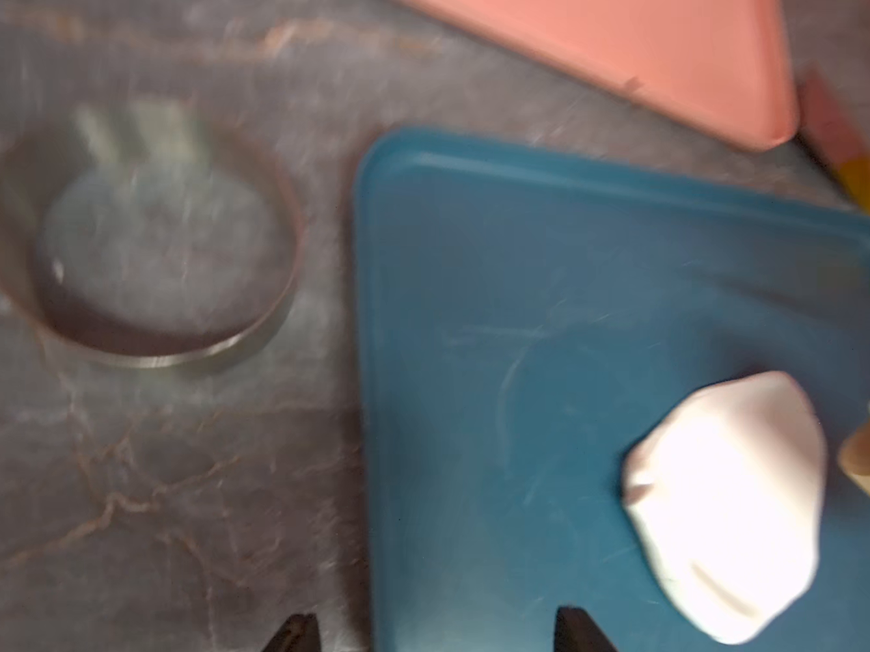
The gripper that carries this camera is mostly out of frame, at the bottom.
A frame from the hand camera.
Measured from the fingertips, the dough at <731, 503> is 17.0cm away.
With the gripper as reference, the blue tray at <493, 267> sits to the right.
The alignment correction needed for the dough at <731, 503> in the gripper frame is 13.4cm right and 4.8cm down.
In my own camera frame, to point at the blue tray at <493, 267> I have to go up.
